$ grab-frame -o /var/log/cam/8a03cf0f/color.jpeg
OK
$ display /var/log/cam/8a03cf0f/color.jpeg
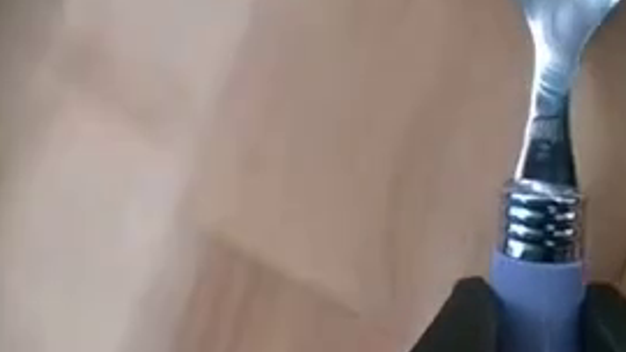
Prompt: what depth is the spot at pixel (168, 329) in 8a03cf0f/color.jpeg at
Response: 5.4 inches

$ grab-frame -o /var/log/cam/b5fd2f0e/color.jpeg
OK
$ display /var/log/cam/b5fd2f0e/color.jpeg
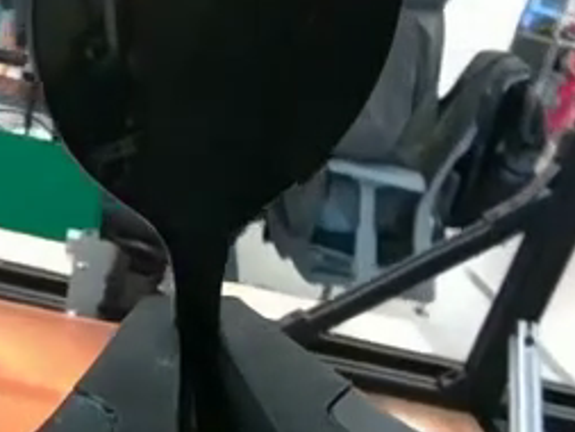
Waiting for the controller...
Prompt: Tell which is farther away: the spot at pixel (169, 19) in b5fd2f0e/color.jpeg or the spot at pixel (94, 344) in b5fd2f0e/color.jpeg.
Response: the spot at pixel (94, 344) in b5fd2f0e/color.jpeg

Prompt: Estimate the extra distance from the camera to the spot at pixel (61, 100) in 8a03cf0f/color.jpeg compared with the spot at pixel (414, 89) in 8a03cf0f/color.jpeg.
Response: 0.9 inches

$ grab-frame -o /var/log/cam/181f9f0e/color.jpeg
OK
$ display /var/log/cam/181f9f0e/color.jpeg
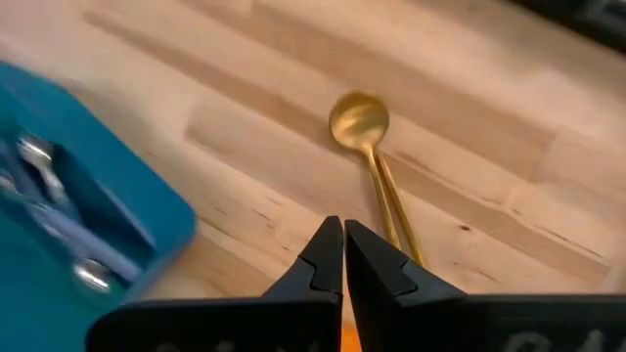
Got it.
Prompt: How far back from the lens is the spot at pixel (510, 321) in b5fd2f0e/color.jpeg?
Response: 30.3 inches

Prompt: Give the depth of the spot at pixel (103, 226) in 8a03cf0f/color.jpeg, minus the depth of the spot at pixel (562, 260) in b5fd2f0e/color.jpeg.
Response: -24.1 inches

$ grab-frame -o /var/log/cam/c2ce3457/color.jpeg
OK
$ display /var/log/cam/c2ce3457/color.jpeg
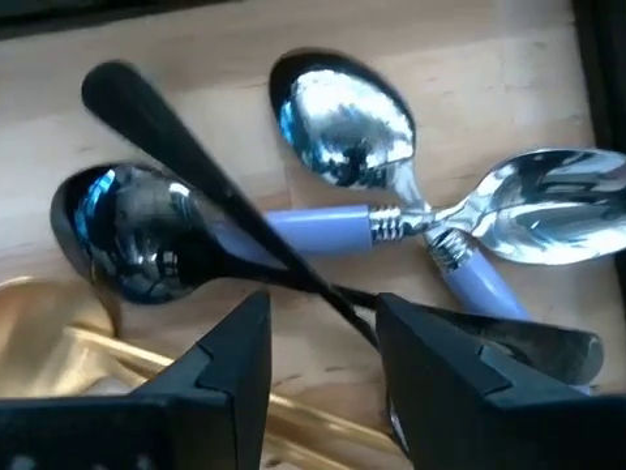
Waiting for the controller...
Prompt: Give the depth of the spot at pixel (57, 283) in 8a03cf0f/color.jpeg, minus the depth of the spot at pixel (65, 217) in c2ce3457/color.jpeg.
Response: 0.9 inches

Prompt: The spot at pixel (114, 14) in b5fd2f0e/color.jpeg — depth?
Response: 3.4 inches

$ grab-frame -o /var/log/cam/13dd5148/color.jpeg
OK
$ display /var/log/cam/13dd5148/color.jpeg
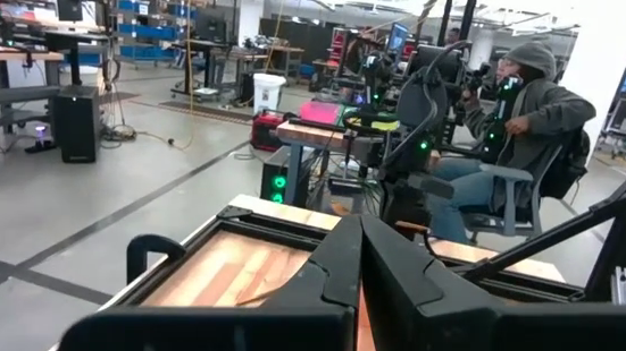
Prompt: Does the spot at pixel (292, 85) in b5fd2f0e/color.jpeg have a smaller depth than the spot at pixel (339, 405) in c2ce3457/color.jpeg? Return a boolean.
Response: true

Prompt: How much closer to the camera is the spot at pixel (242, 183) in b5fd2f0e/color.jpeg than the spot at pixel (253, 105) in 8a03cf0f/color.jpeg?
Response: 1.1 inches

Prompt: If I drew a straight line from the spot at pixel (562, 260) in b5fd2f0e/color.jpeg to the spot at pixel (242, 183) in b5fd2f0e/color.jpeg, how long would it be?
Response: 27.6 inches

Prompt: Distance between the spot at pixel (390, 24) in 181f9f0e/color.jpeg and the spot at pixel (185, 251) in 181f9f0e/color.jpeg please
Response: 8.7 inches

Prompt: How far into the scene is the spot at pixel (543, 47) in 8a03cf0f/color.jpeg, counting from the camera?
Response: 3.5 inches

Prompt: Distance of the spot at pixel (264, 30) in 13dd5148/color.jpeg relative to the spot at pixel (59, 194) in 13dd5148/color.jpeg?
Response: 146.3 inches

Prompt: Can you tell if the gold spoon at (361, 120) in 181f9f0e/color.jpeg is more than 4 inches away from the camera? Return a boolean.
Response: true

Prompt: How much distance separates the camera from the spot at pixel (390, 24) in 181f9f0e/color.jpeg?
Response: 8.6 inches

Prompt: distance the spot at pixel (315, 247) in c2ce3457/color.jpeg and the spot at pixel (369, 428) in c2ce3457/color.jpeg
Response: 2.4 inches

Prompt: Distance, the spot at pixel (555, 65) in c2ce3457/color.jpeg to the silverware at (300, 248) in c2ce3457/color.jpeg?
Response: 3.8 inches

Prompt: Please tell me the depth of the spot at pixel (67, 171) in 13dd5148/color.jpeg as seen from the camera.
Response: 121.8 inches

